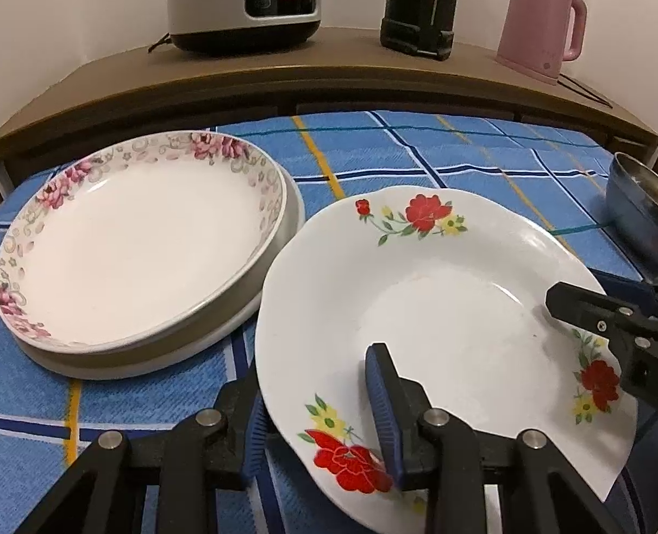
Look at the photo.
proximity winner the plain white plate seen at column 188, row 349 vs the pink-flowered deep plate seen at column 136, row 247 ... The plain white plate.
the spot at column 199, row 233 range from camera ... 7 in.
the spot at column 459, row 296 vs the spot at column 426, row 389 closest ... The spot at column 426, row 389.
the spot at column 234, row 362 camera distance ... 5 in.
